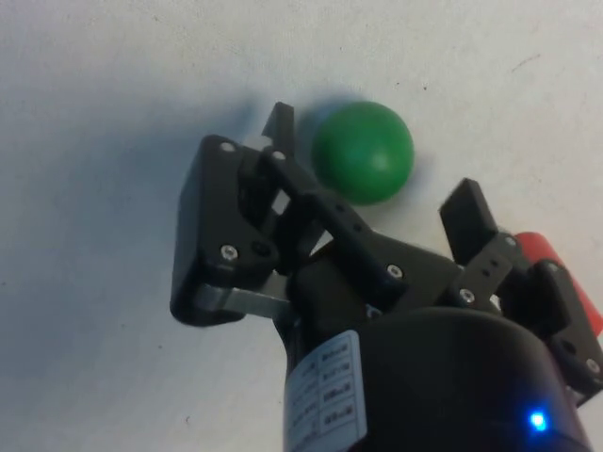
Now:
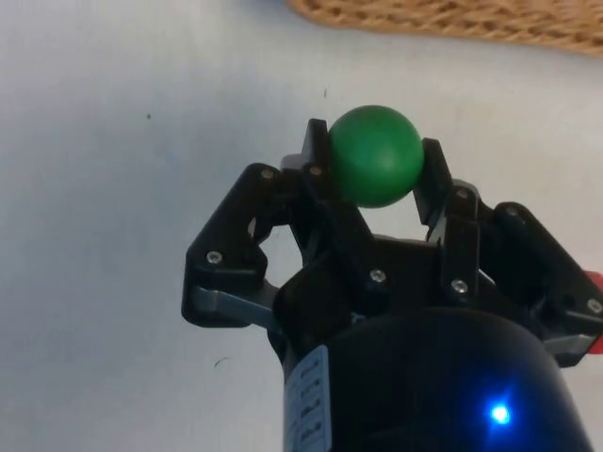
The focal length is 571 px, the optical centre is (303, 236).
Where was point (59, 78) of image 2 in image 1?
out of view
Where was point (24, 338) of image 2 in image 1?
out of view
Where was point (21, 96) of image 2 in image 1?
out of view
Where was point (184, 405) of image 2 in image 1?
[156, 329]
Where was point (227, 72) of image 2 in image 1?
out of view
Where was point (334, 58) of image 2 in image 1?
out of view
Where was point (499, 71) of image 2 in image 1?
out of view
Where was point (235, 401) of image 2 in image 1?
[234, 341]
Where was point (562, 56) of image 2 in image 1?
out of view
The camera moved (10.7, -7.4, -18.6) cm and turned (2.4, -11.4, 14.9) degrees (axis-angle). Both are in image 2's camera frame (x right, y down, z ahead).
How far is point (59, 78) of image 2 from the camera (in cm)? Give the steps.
In image 1: out of view, so can't triangulate
Estimated depth ~ 35.2 cm
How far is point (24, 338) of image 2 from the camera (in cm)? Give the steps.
In image 1: out of view, so can't triangulate
Estimated depth ~ 45.8 cm
